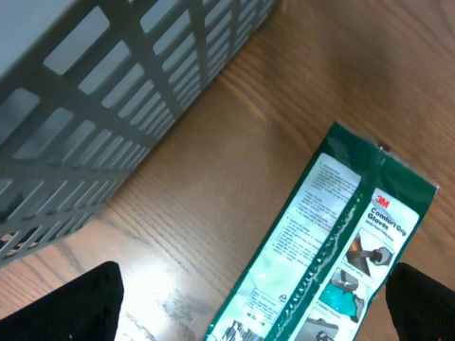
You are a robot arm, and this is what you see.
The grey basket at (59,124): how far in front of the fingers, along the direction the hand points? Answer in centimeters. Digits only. 5
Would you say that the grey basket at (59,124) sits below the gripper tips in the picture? no
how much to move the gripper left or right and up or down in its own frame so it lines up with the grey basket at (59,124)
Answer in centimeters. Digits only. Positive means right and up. (-8, 3)
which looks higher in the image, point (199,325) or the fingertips the fingertips
